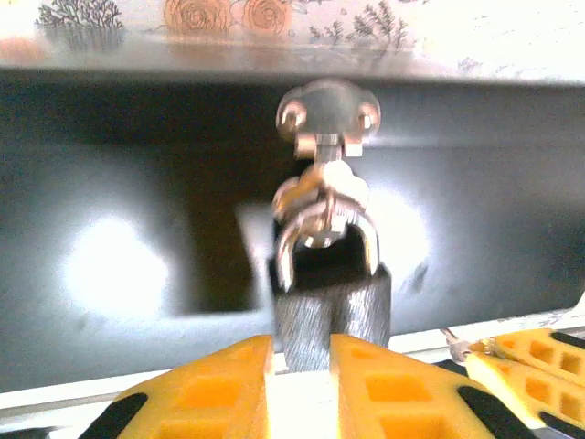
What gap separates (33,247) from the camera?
0.842 ft

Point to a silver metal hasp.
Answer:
[327, 114]

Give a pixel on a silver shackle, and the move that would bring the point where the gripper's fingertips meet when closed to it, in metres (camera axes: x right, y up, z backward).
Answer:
(331, 306), offset (0.021, -0.021, -0.132)

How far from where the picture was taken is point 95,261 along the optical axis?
27.2 cm

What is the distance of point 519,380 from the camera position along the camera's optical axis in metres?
0.165

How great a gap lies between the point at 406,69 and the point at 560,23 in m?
0.130

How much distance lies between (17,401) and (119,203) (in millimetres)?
211

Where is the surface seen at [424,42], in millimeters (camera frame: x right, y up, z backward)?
(93, 128, -256)

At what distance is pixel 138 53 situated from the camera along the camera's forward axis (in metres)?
0.219

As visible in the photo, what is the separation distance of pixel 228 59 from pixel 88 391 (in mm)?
313

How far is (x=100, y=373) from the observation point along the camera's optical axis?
0.317 metres

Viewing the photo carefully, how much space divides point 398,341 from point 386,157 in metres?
0.207

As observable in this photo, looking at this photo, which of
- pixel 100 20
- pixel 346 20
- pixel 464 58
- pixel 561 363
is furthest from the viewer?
pixel 464 58

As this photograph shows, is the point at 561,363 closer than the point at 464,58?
Yes

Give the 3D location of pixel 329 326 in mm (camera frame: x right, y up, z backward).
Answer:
(22, -69, -231)

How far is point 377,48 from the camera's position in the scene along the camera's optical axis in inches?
9.81

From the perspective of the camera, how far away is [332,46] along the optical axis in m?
0.243

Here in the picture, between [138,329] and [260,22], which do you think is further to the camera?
[138,329]

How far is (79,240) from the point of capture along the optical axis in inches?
10.33
